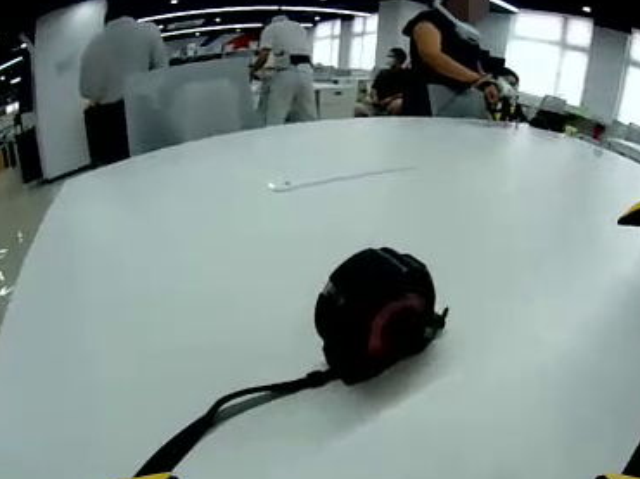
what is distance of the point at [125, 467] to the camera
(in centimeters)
It's roughly 18.6 cm from the lens.

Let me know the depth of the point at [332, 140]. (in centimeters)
Maybe 95.8 cm.

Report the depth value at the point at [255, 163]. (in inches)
The depth is 30.6 in.

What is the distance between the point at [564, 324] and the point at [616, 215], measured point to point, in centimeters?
Roughly 49.5 cm.

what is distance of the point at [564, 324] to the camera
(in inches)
About 11.4 in.

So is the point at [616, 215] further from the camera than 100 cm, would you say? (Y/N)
N

